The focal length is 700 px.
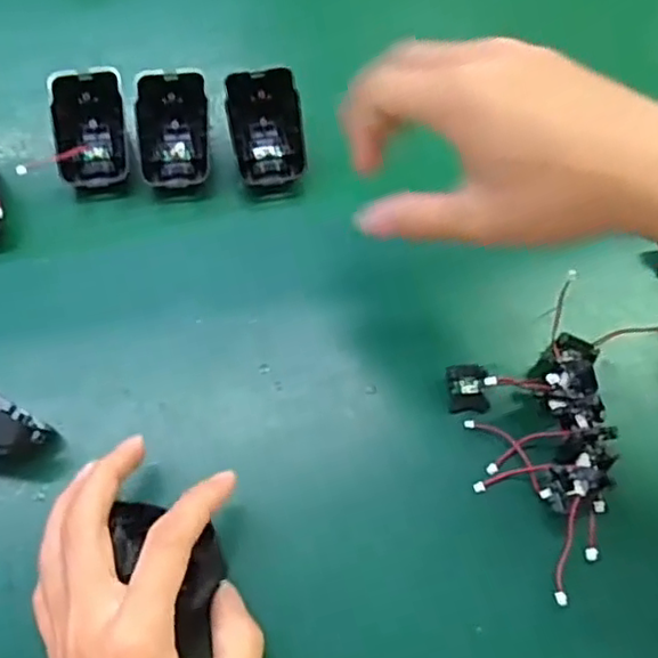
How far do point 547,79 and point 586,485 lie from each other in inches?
7.25

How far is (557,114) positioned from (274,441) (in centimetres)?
19.8

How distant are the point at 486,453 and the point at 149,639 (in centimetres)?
18.7

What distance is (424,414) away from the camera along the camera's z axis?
37.1 cm

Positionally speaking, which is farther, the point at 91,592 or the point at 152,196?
the point at 152,196

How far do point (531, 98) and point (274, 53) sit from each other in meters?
0.878

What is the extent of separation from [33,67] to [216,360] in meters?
0.698

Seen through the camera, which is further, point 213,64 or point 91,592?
point 213,64

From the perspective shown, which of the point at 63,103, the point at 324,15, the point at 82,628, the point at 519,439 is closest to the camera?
the point at 82,628

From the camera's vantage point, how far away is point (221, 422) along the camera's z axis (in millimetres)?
359

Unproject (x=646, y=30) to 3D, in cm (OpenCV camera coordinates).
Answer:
(42.4, -40.2, 99.3)

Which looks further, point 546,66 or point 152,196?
point 152,196

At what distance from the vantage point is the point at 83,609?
0.888ft

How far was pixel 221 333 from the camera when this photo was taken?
38.5 cm

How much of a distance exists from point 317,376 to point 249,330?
4.7cm

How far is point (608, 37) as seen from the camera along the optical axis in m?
1.018

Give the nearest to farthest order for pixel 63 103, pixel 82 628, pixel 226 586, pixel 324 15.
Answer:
pixel 82 628 < pixel 226 586 < pixel 63 103 < pixel 324 15

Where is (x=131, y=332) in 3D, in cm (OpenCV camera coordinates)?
(-11.1, 0.2, 38.4)

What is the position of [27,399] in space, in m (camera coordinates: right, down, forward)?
(-0.159, 0.037, 0.355)

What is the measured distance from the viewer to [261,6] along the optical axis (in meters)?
1.013

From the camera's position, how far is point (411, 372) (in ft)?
1.266

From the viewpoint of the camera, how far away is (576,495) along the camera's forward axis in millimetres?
339

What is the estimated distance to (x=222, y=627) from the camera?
0.291 meters
